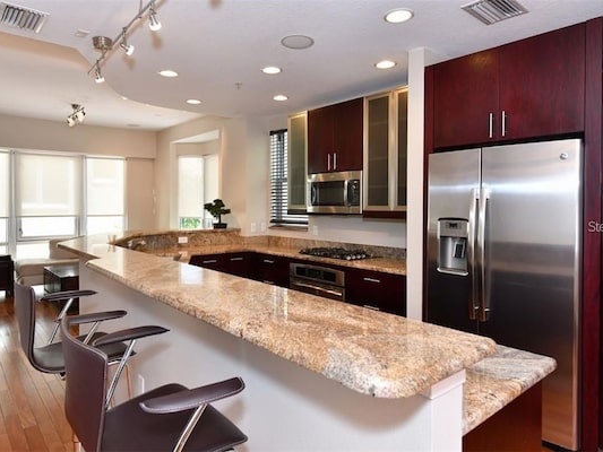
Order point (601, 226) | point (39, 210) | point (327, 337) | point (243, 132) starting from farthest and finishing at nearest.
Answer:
point (39, 210), point (243, 132), point (601, 226), point (327, 337)

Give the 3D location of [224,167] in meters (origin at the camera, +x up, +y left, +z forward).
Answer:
(0.82, 1.08, 5.92)

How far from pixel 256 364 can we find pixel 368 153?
289 centimetres

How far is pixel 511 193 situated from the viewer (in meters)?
2.57

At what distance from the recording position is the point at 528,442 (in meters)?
1.27

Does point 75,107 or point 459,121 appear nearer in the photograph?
point 459,121

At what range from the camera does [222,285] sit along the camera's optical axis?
154cm

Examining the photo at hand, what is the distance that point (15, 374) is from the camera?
339cm

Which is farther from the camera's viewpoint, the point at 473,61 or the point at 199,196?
the point at 199,196

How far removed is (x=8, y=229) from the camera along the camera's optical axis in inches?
281

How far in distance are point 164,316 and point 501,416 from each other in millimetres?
1392

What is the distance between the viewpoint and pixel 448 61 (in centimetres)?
296

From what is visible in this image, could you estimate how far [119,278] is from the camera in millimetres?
1741

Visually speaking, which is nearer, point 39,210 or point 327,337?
point 327,337

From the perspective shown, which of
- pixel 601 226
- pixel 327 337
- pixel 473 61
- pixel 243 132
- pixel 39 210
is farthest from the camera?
pixel 39 210

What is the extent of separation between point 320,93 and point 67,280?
3838mm

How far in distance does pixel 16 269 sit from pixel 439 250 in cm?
614

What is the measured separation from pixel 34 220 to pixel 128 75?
17.0 feet

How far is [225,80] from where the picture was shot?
378 cm

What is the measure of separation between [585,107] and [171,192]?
677 centimetres

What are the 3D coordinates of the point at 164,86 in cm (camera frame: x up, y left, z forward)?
(131, 128, 392)

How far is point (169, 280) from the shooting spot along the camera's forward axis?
5.34 ft

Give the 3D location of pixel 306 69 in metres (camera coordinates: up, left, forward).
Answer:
(1.27, -0.03, 3.45)
